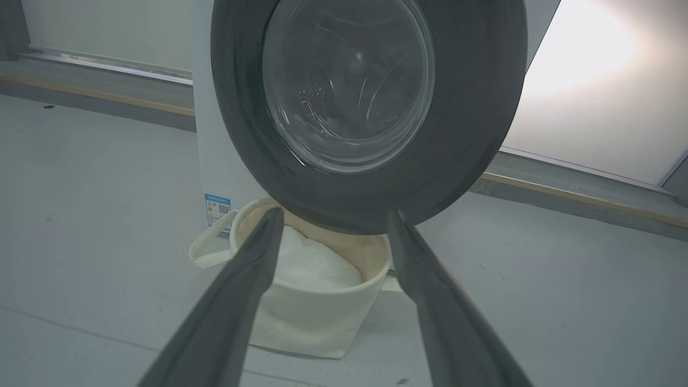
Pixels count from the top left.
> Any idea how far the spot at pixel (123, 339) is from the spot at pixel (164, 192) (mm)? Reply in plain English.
The spot at pixel (123, 339) and the spot at pixel (164, 192) sit about 519 mm from each other.
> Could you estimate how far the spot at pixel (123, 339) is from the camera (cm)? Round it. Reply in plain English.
The range from the camera to the spot at pixel (123, 339) is 50 cm.
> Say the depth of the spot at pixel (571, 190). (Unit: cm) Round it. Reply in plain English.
The spot at pixel (571, 190) sits 132 cm from the camera.
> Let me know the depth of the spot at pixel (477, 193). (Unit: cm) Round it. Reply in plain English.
In this image, the depth of the spot at pixel (477, 193) is roughly 130 cm.
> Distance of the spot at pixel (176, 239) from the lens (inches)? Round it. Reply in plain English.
Relative to the camera, the spot at pixel (176, 239) sits at a depth of 29 in.
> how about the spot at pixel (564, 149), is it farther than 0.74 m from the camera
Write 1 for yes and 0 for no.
1
